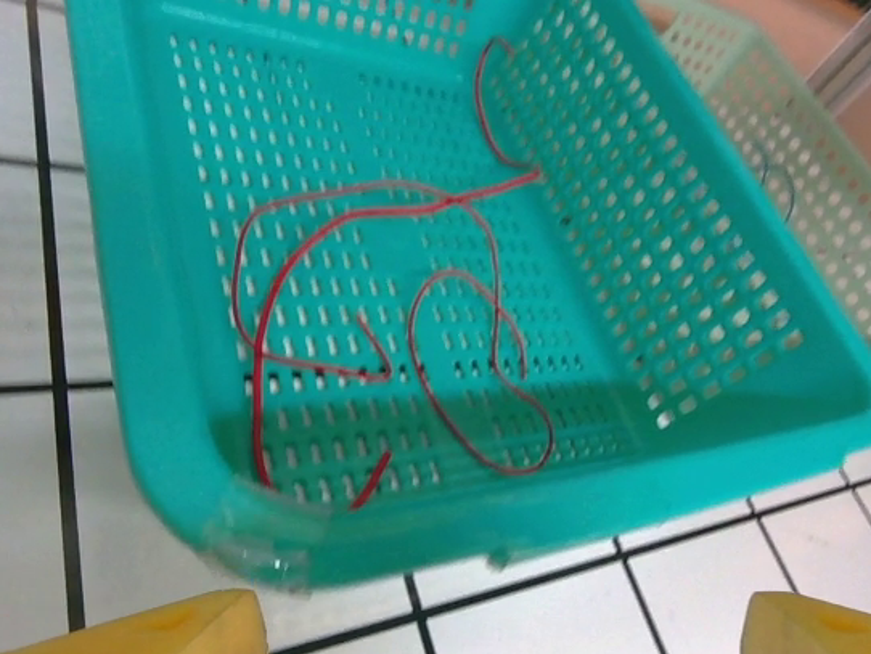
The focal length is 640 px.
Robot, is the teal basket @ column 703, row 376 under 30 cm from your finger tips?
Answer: Yes
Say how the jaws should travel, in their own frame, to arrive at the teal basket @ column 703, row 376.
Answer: Right 9.4 cm, then down 5.3 cm, then forward 19.8 cm
